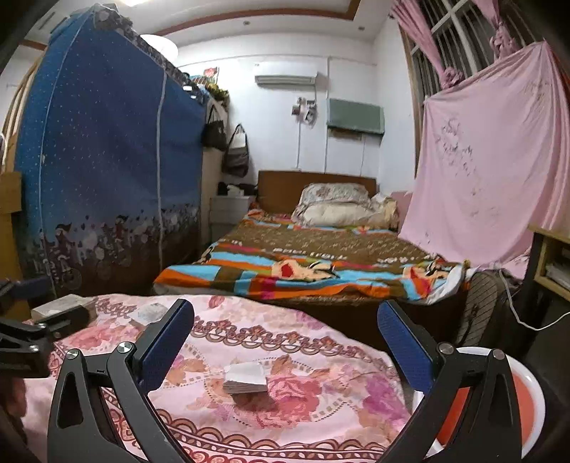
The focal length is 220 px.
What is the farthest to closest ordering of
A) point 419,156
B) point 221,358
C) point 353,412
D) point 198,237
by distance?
point 198,237
point 419,156
point 221,358
point 353,412

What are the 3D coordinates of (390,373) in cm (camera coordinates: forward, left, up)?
(23.5, -15.0, -18.9)

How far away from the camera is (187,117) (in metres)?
1.39

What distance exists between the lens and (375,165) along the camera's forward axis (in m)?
2.47

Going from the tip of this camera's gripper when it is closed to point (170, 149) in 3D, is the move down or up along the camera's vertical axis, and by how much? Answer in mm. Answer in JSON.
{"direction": "up", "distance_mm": 621}

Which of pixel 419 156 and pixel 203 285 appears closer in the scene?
pixel 203 285

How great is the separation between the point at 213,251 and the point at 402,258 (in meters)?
0.98

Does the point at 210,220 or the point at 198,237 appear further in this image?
the point at 210,220

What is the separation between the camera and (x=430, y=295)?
0.61 meters

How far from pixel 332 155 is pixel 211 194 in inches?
58.96

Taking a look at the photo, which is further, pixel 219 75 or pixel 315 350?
pixel 219 75

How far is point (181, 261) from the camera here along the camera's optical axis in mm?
1564

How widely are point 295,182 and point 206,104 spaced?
132.8 cm

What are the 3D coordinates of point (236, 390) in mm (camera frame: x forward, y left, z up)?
(162, 42, -140)

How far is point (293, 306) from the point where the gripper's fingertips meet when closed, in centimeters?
54.0

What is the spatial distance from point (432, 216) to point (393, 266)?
742mm

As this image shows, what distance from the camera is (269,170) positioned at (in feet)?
8.44

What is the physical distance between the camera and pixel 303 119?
95.16 inches

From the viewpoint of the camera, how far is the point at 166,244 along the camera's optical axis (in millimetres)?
1301

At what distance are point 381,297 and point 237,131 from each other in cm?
253.1

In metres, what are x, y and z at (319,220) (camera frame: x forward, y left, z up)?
(1.962, -0.332, 0.152)

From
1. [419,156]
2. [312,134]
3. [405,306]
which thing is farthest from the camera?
[312,134]

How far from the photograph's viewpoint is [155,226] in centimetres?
114.7

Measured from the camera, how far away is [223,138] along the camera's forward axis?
189.1 cm

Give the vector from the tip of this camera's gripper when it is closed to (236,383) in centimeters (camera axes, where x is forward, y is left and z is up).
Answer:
(3.5, 4.3, -9.5)

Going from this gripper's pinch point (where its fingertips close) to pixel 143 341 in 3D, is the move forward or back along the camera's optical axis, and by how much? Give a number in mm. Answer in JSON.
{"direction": "back", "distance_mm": 63}

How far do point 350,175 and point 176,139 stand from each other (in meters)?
2.00
